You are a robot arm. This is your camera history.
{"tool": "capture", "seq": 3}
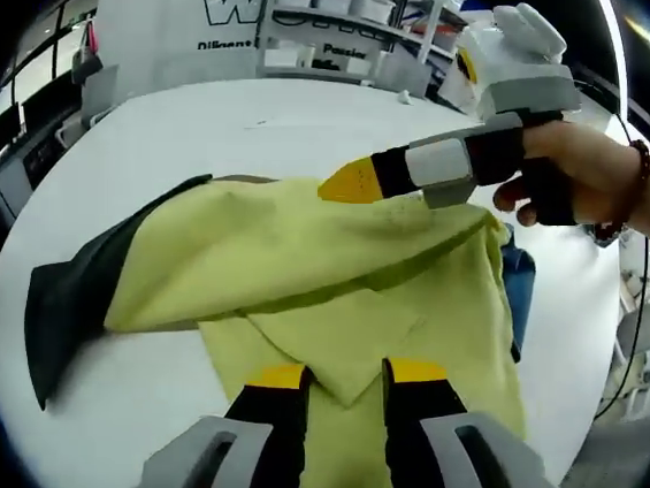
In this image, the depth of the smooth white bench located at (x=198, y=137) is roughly 12.3 in.
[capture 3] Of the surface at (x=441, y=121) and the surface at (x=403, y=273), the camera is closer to the surface at (x=403, y=273).
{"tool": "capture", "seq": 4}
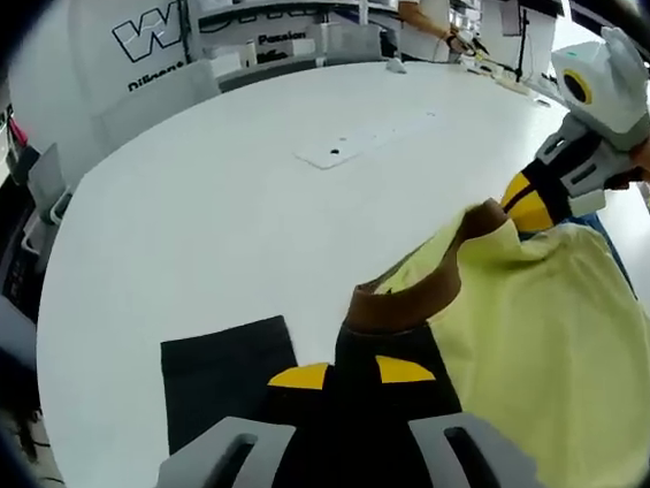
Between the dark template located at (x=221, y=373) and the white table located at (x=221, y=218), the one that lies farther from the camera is the white table.
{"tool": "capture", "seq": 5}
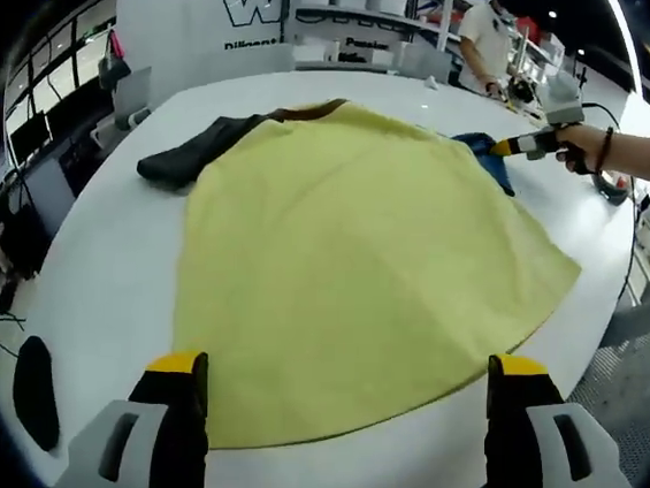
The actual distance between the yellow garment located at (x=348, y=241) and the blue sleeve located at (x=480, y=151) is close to 11.1 in.
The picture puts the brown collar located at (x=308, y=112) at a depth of 13.3 in.
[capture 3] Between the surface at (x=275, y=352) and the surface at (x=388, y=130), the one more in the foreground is the surface at (x=275, y=352).
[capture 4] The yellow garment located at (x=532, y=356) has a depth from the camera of 4.0 in.
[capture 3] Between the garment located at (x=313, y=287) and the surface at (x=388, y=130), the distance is 16.5 in.
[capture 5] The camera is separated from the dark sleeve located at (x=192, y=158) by 8.9 in.
